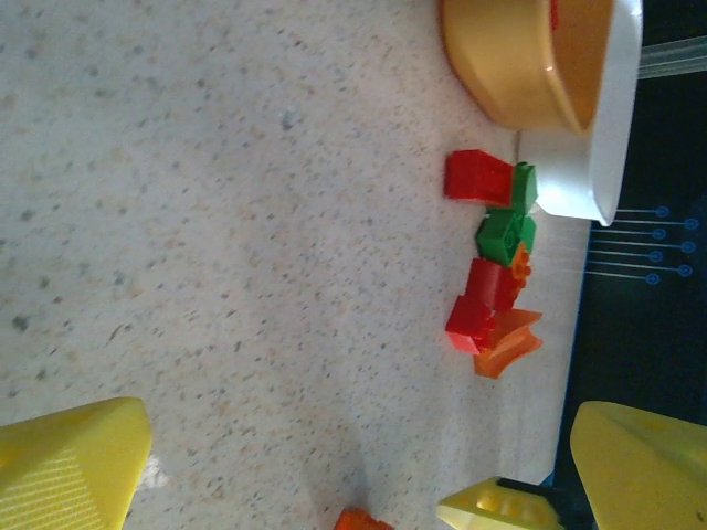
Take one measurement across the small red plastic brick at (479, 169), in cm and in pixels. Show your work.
Physical span ≈ 3.2 cm
Edge pixels: (477, 201), (481, 151)
Apparent span = √((481 - 477)² + (201 - 151)²) = 50 px
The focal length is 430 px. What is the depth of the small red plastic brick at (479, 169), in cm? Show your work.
Distance = focal length · physical span / apparent span = 430 · 3.2 / 50 = 27.5 cm
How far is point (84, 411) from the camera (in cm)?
8.3
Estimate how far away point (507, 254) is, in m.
0.345
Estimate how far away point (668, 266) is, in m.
0.664
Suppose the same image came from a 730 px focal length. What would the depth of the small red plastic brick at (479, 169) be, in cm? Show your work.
Distance = focal length · physical span / apparent span = 730 · 3.2 / 50 = 46.7 cm
